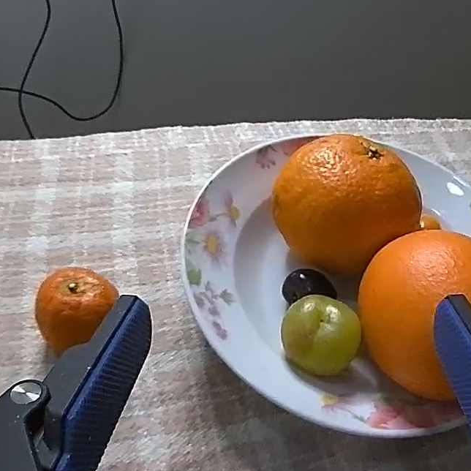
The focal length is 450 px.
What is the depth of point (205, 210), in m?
0.21
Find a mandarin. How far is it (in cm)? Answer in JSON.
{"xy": [72, 306], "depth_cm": 15.9}
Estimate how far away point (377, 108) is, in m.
0.74
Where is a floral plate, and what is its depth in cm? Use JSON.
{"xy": [214, 222], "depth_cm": 21.1}
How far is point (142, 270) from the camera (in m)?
0.22
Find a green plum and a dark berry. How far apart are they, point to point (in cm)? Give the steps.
Green plum: pixel (322, 336), depth: about 16.6 cm
Dark berry: pixel (306, 284), depth: about 20.0 cm
Difference in the image plane: about 1.4 cm
Depth difference = 20.0 - 16.6 = 3.4 cm
Distance = sqrt(difference in the image plane^2 + depth difference^2) = sqrt(1.4^2 + 3.4^2) = 3.7 cm
